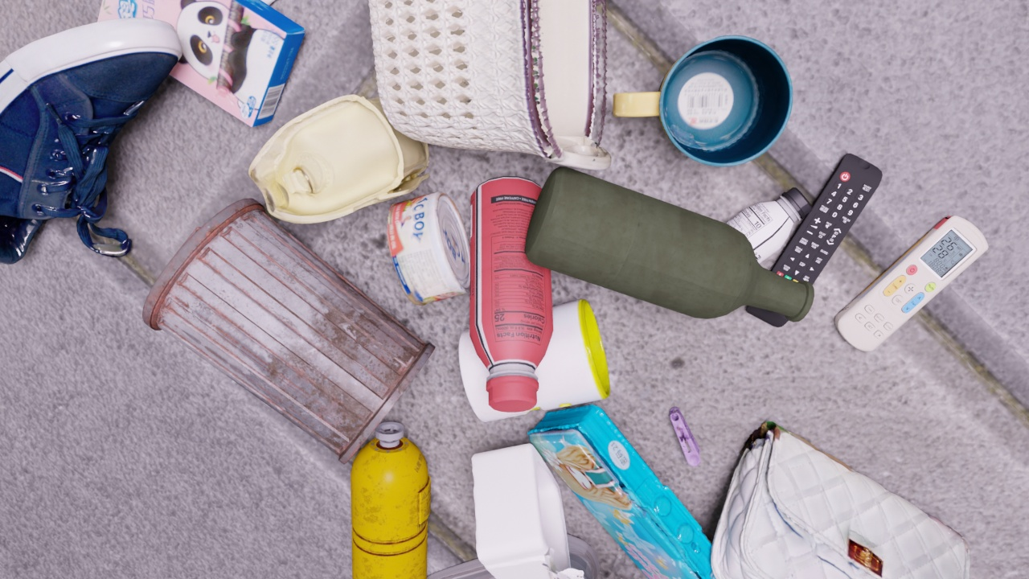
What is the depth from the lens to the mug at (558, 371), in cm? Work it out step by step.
Opposite edges: (461, 381), (603, 346)
Actual size across the line of sight ≈ 12.0 cm
Apparent size = √((603 - 461)² + (381 - 346)²) = 146 px
Focal length ≈ 740 px
Depth = focal length × actual size / apparent size = 740 × 12.0 / 146 = 60.8 cm
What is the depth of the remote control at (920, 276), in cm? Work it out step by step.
Opposite edges: (845, 340), (974, 226)
Actual size across the line of sight ≈ 13.5 cm
Apparent size = √((974 - 845)² + (340 - 226)²) = 172 px
Depth = focal length × actual size / apparent size = 740 × 13.5 / 172 = 58.1 cm
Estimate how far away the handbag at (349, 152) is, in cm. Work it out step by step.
Opposite edges: (265, 203), (426, 145)
Actual size across the line of sight ≈ 13.2 cm
Apparent size = √((426 - 265)² + (203 - 145)²) = 171 px
Depth = focal length × actual size / apparent size = 740 × 13.2 / 171 = 57.1 cm
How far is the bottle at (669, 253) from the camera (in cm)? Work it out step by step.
Opposite edges: (532, 211), (812, 304)
Actual size across the line of sight ≈ 21.0 cm
Apparent size = √((812 - 532)² + (304 - 211)²) = 295 px
Depth = focal length × actual size / apparent size = 740 × 21.0 / 295 = 52.7 cm
